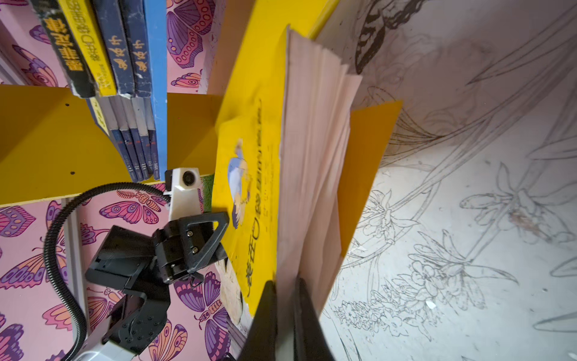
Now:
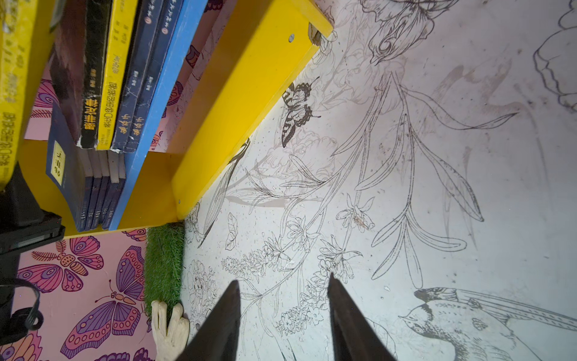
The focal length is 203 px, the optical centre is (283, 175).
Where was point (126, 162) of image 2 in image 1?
[152, 109]
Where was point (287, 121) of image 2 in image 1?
[368, 22]
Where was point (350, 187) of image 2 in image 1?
[513, 152]
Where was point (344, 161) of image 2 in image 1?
[509, 93]
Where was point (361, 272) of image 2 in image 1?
[508, 307]
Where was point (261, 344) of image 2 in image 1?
hidden
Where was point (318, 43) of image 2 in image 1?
out of view
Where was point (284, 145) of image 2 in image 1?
[359, 71]
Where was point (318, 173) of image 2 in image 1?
[429, 120]
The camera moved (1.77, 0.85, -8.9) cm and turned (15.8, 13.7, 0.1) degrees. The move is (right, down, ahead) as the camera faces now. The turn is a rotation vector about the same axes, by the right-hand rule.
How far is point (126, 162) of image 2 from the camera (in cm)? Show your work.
Same point in image 1: (152, 109)
Lens distortion: small
Corrected for the turn = (152, 109) rotated by (-15.8, -13.7, -0.1) degrees = (80, 160)
Disparity in x = 80 - 126 = -46 px
Pixels from centre = 80 - 283 = -203 px
Depth = (focal length · move right - pixels from centre · move ahead) / disparity = (203 · 1.77 - (-203) · (-8.9)) / (-46) = (359.31 - 1806.7) / (-46) = -1447.39 / (-46) = 31.5 cm
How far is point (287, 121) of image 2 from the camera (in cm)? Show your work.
Same point in image 1: (368, 22)
Lens distortion: small, but non-square pixels can throw off triangulation
Estimated depth ≈ 28.0 cm
